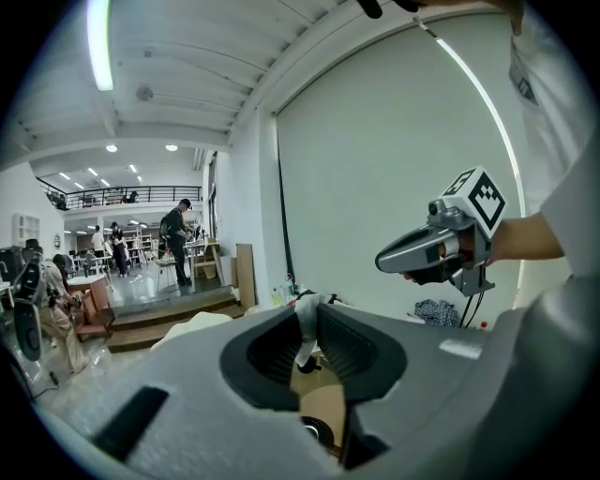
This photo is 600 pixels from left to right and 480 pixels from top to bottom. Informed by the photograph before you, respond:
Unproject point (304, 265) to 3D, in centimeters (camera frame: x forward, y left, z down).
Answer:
(136.6, -0.1, 26.7)

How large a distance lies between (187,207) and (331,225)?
2720 mm

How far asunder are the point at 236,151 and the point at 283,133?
3.071 feet

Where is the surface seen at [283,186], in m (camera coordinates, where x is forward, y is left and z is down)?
(1.495, 0.225, -0.577)

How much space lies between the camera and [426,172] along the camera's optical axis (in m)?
0.577

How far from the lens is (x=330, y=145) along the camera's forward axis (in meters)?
1.002

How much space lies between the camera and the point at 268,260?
1.399 meters

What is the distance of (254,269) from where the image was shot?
5.320 feet

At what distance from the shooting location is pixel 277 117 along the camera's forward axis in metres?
1.487

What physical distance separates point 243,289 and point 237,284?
0.245m

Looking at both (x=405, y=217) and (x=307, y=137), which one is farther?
(x=307, y=137)

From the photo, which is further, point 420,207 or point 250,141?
point 250,141

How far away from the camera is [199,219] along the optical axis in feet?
19.006

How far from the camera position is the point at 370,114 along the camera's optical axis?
727 mm

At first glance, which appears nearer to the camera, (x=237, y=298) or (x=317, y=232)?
(x=317, y=232)

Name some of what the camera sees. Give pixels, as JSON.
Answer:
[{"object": "white tea bag", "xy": [307, 331]}, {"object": "dark ring", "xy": [316, 432]}]

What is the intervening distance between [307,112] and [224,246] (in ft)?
8.806

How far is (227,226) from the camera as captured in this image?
2.432 metres
